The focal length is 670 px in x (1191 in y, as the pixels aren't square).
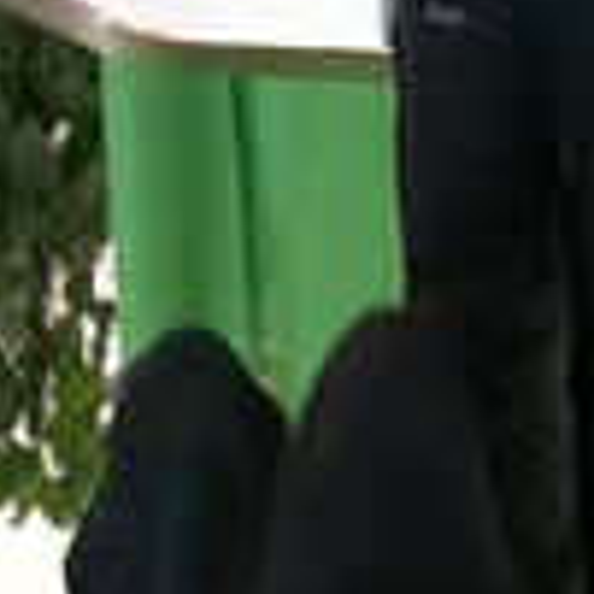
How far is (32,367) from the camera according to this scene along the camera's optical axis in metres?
2.862

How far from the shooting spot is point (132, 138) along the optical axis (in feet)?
4.063

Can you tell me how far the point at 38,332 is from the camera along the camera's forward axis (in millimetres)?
2831

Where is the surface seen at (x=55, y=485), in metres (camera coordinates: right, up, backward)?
(-0.961, -0.440, -2.902)

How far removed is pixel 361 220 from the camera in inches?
46.52

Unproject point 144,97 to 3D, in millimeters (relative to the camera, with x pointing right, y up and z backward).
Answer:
(-251, 189, -1230)

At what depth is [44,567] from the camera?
3.188 m

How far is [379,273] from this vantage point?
117.5cm

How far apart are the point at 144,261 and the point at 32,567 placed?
86.52 inches

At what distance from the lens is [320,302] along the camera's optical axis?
1.207m

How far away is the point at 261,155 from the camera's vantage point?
4.030ft

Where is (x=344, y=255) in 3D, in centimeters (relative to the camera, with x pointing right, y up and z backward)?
(8.7, 4.0, -119.2)

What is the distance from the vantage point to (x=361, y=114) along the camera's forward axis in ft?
3.855
